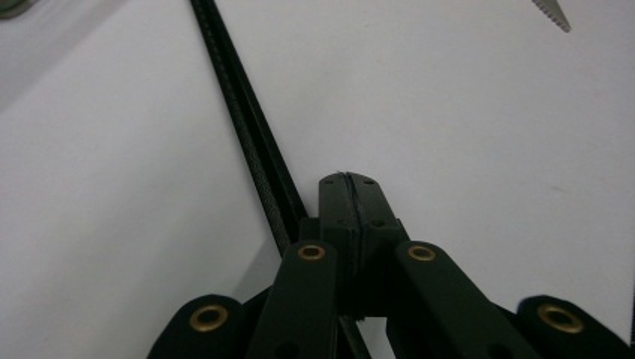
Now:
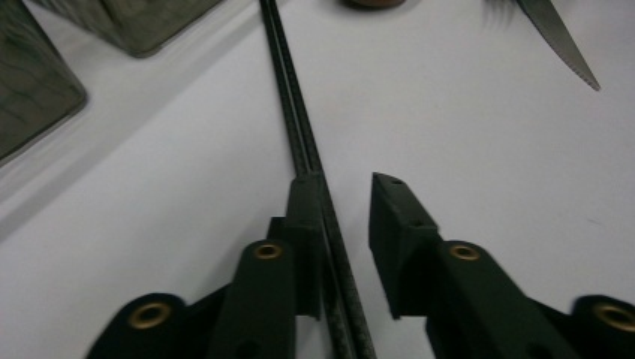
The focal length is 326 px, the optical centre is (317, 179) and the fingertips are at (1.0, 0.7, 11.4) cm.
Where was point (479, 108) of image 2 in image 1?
[431, 61]
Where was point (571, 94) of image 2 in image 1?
[537, 38]
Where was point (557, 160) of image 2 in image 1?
[520, 119]
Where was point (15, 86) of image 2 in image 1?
out of view
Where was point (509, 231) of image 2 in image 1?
[464, 207]
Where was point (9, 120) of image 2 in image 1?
out of view
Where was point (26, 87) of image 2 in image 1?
out of view
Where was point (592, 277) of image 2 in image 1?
[553, 255]
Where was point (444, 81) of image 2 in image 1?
[389, 30]
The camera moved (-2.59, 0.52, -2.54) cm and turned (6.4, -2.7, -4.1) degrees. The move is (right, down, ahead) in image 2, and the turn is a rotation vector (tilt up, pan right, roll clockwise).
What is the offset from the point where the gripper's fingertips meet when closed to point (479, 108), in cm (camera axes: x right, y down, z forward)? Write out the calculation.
In image 1: (431, 61)
Lens distortion: small
Corrected for the turn = (431, 61) rotated by (-6.4, 2.7, 4.1) degrees = (451, 108)
Shift in x = 451 - 479 = -28 px
Pixels from centre = 451 - 317 = 134 px
Depth = (focal length * move right - pixels from centre * move ahead) / shift = (326 * (-2.59) - 134 * (-2.54)) / (-28) = (-844.34 - (-340.36)) / (-28) = -503.98 / (-28) = 18.0 cm
Right of the camera = (x - centre x) * depth / focal length = (479 - 317) * 18.0 / 326 = 8.9 cm
Down from the camera = (y - centre y) * depth / focal length = (108 - 179) * 18.0 / 326 = -3.9 cm
From the fingertips = (right, down, depth) - fingertips = (8.9, -3.9, 18.0) - (1.0, 0.7, 11.4) = (7.9, -4.6, 6.6) cm
Would closing now pinch that exact spot? no
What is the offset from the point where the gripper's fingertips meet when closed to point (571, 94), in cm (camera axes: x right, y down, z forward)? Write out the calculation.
In image 1: (537, 38)
Lens distortion: small
Corrected for the turn = (537, 38) rotated by (-6.4, 2.7, 4.1) degrees = (559, 92)
Shift in x = 559 - 571 = -12 px
Pixels from centre = 559 - 317 = 242 px
Depth = (focal length * move right - pixels from centre * move ahead) / shift = (326 * (-2.59) - 242 * (-2.54)) / (-12) = (-844.34 - (-614.68)) / (-12) = -229.66 / (-12) = 19.1 cm
Right of the camera = (x - centre x) * depth / focal length = (571 - 317) * 19.1 / 326 = 14.9 cm
Down from the camera = (y - centre y) * depth / focal length = (94 - 179) * 19.1 / 326 = -5.0 cm
From the fingertips = (right, down, depth) - fingertips = (14.9, -5.0, 19.1) - (1.0, 0.7, 11.4) = (13.9, -5.7, 7.7) cm
Would closing now pinch that exact spot? no
